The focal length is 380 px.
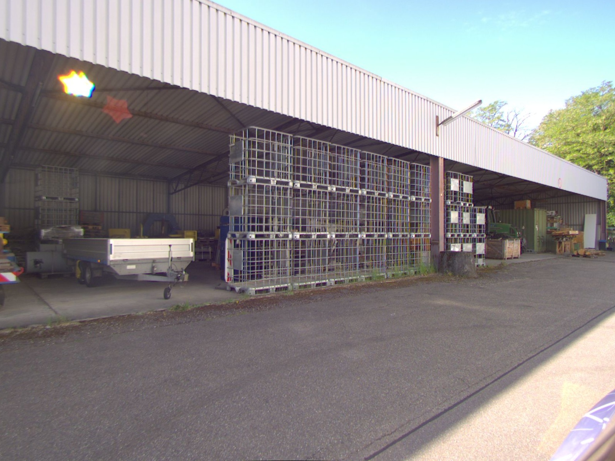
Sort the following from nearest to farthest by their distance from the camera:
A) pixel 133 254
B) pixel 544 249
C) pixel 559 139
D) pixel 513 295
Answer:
pixel 133 254, pixel 513 295, pixel 544 249, pixel 559 139

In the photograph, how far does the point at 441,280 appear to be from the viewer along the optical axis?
11033 millimetres

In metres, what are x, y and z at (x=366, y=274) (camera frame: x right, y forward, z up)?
(1.59, 10.39, -1.15)

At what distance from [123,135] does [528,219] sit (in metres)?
24.7

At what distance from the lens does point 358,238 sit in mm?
10262

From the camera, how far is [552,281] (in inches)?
449

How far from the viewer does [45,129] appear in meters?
12.5

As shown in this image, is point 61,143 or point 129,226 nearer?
point 61,143

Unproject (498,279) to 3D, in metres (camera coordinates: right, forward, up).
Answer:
(5.65, 11.59, -1.39)

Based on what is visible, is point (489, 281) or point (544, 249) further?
point (544, 249)

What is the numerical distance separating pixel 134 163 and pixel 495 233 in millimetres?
20593

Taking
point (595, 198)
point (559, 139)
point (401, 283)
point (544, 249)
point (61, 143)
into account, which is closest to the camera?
point (401, 283)

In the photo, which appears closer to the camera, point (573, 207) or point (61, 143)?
point (61, 143)

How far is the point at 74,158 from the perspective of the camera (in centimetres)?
1641

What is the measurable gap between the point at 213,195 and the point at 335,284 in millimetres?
15484

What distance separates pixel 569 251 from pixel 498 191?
12.1m

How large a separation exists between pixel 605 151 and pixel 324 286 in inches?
1829

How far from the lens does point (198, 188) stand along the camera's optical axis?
2250 centimetres

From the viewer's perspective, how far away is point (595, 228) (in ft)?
104

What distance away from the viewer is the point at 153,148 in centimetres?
1594

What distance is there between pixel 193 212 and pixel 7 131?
1042 centimetres

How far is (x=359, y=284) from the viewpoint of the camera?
32.3 ft

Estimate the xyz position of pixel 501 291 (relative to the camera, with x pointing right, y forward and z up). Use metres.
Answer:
(4.65, 9.42, -1.41)
